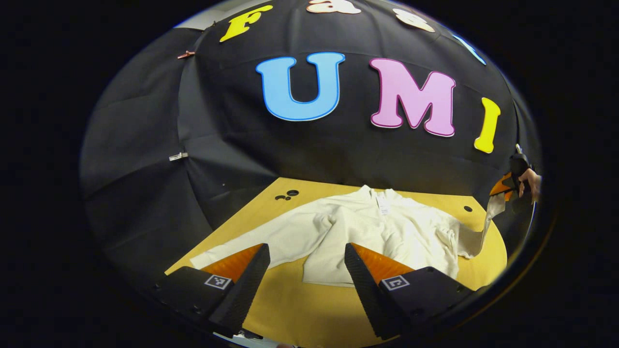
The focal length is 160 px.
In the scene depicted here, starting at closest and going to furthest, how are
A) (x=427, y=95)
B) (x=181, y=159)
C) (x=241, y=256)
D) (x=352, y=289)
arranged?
(x=241, y=256) → (x=352, y=289) → (x=427, y=95) → (x=181, y=159)

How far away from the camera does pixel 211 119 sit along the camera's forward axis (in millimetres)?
610

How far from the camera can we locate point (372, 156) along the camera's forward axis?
55.6cm

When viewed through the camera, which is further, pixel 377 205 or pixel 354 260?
pixel 377 205

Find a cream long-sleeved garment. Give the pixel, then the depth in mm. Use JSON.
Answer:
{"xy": [367, 232], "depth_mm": 405}

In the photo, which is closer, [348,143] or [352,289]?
[352,289]

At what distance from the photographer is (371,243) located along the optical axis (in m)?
0.363

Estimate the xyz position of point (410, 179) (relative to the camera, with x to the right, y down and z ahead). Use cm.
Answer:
(42.9, 0.9, 56.2)

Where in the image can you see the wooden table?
(314, 309)

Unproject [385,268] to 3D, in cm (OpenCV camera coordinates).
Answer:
(5.7, 7.8, 8.8)

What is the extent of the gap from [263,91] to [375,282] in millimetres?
664

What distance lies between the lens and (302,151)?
63.1cm

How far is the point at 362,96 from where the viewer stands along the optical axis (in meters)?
0.432

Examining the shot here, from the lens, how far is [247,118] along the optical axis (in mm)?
593

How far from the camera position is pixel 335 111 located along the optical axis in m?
0.490

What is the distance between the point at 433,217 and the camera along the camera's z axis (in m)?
0.397

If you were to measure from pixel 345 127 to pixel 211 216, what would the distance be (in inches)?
31.55

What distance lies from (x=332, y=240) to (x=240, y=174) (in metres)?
0.590

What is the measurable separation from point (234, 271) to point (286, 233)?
0.361 meters
